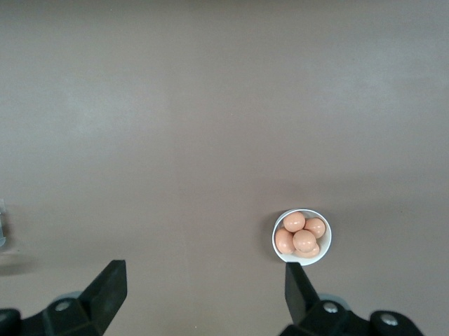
The white bowl at (323, 241) sits toward which compass direction, east or west, if this photo was taken with the camera level and looking south?
west
If the image were rotated 180 degrees, which side would the orange-brown egg at (304, 241) be on, right or left?
left
